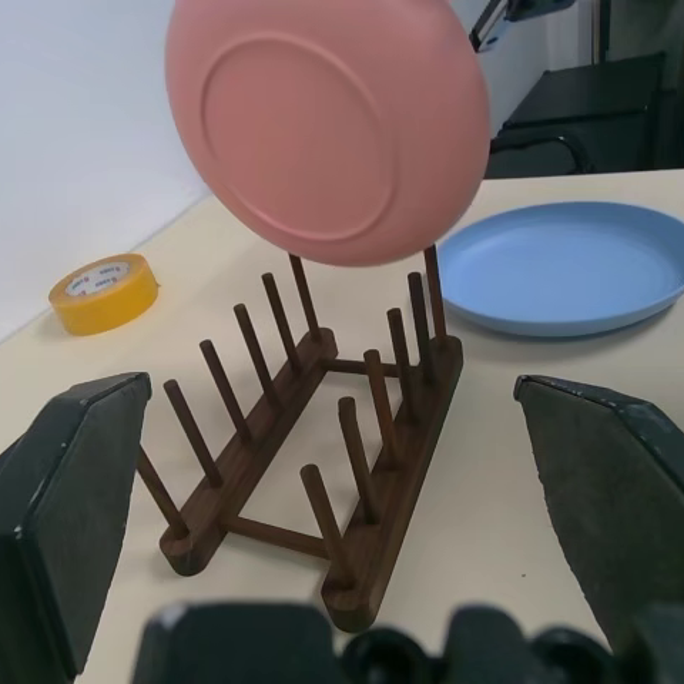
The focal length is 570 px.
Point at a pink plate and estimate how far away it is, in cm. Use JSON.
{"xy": [332, 117], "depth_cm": 24.2}
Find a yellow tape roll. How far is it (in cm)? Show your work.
Location: (107, 292)
Edge pixels: (59, 317), (150, 272)
Size in the image = sqrt((150 - 59)^2 + (317 - 272)^2) = 102 px
Physical size: about 10.1 cm
Distance from the camera = focal length * physical size / size in the image = 570 * 10.1 / 102 = 56.4 cm
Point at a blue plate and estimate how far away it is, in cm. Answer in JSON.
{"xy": [566, 270], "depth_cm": 43.5}
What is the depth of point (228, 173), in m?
0.288
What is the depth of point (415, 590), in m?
0.254
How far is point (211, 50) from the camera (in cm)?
24.5
